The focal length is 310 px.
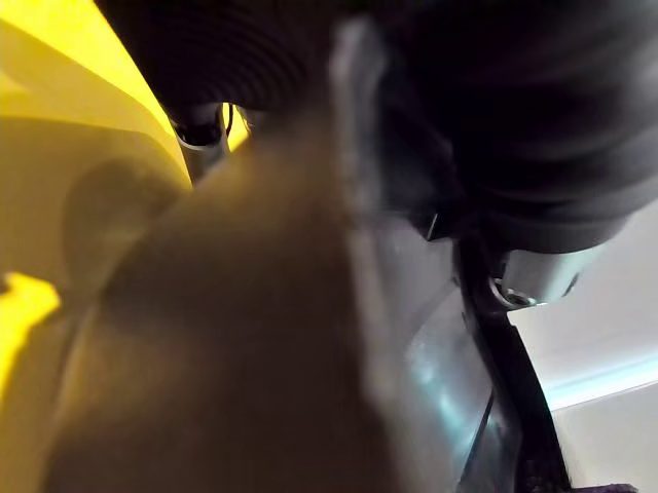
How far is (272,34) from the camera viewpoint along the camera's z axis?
0.211ft

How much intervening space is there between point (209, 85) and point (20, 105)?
12.1 centimetres

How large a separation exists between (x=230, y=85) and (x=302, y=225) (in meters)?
0.041

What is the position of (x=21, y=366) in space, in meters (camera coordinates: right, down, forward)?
(-0.151, 0.052, 0.148)

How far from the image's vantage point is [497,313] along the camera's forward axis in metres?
0.107

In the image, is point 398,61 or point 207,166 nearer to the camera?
point 398,61

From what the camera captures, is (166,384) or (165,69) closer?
(165,69)

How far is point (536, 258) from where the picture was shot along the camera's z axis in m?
0.083

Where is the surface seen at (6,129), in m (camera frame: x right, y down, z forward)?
(-0.138, -0.053, 0.128)

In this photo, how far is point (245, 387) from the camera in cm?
8.9

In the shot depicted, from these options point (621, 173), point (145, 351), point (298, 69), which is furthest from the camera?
point (145, 351)

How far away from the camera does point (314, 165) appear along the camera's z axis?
0.096m

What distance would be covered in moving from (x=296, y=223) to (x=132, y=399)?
0.072m

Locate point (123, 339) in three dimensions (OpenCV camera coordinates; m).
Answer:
(-0.082, 0.032, 0.121)

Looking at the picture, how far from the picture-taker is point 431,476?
0.071 meters

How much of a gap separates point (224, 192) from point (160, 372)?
0.209 feet

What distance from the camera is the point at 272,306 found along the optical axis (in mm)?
94

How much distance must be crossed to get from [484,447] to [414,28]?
0.110m

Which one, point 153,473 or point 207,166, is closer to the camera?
point 153,473

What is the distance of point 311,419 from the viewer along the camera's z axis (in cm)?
8.0

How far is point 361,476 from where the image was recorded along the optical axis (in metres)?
0.074

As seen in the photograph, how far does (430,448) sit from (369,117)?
0.285 ft

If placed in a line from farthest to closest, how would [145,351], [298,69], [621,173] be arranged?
[145,351] > [298,69] > [621,173]
